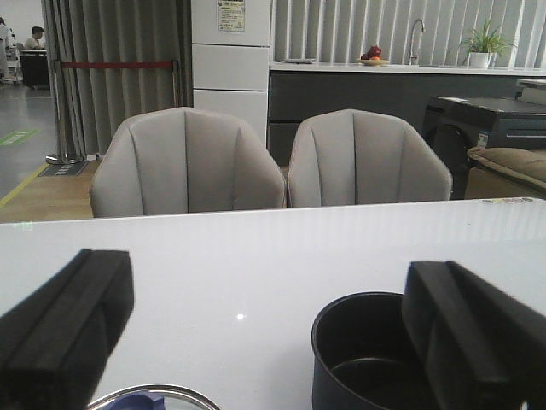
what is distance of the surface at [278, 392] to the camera 441 mm from the camera.
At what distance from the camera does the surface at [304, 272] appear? 687 mm from the camera.
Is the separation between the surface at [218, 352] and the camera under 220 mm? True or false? False.
